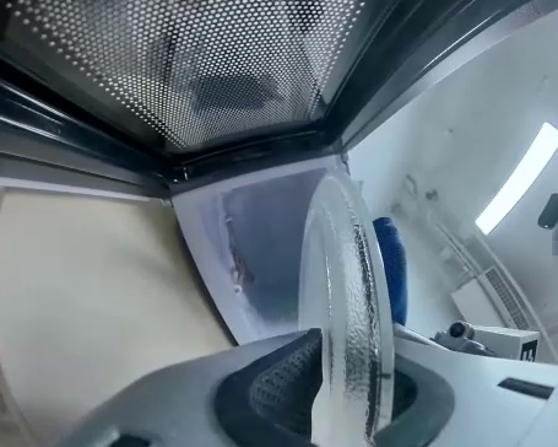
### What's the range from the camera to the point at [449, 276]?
approx. 191 centimetres

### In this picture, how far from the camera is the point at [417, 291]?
approx. 199 centimetres

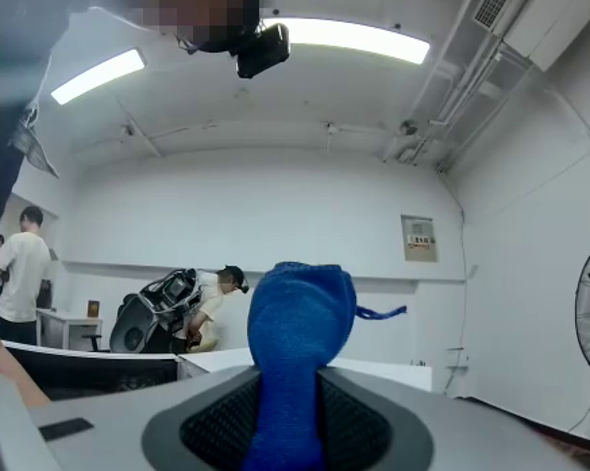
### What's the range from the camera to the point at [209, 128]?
approx. 225 centimetres

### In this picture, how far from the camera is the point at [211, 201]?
approx. 231 centimetres

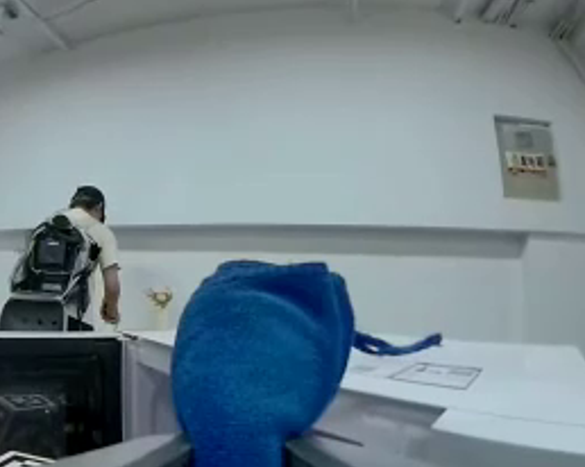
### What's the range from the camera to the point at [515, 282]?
approx. 198 centimetres

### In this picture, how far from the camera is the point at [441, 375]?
approx. 19 centimetres

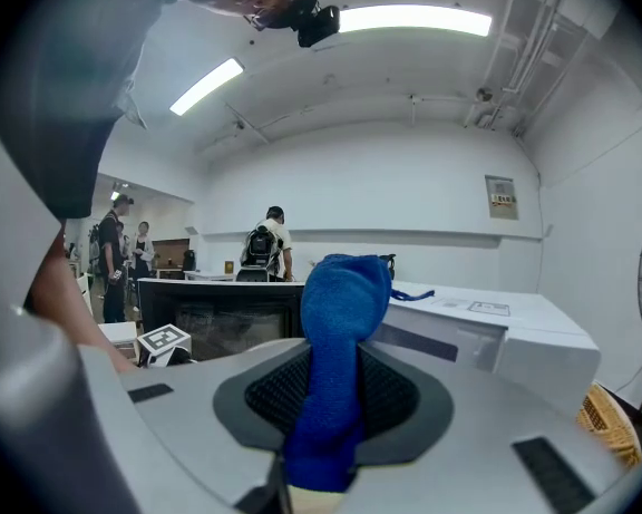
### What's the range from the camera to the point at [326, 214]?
approx. 214 centimetres

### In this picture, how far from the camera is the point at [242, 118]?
approx. 186 centimetres

